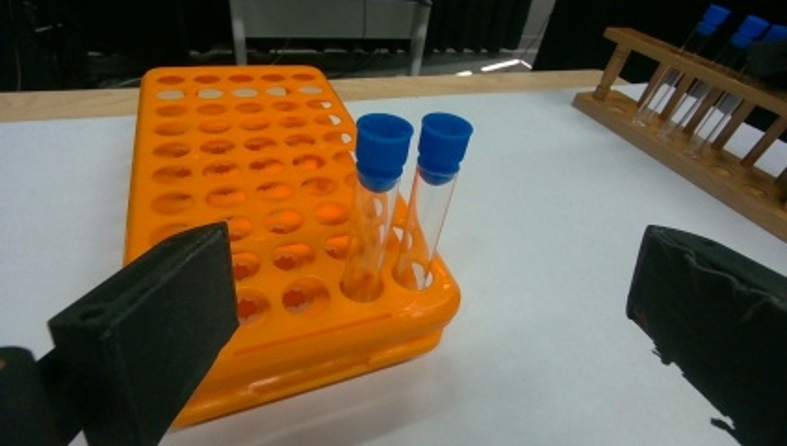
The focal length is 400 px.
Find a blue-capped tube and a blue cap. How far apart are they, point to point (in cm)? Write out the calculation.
Blue-capped tube: pixel (446, 131), depth ≈ 12.6 cm
Blue cap: pixel (383, 129), depth ≈ 11.6 cm
Offset across the image ≈ 1.9 cm
Depth offset = 12.6 - 11.6 = 1.0 cm
Total distance = √(offset across the image² + depth offset²) = √(1.9² + 1.0²) = 2.1 cm
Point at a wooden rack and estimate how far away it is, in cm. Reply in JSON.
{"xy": [724, 173], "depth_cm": 35.5}
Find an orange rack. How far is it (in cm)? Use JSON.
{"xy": [244, 162], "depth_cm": 21.3}
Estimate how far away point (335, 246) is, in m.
0.180
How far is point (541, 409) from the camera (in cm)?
18.4
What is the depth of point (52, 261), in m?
0.208
